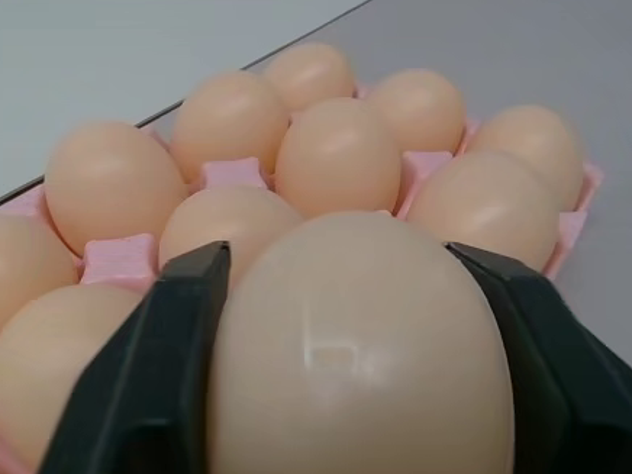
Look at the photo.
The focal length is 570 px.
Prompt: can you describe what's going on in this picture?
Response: a dark gripper has its two fingers on either side of an egg in the foreground. behind it, more light brown eggs sit in a pink tray. the tray is on a plain grey surface.

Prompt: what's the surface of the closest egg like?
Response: smooth, with a faint shiny reflection

Prompt: Estimate depth: the egg at <358, 384>. In centimetres, please.
Response: It's roughly 6 centimeters from the lens.

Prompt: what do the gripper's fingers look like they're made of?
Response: they look like black plastic or rubber.

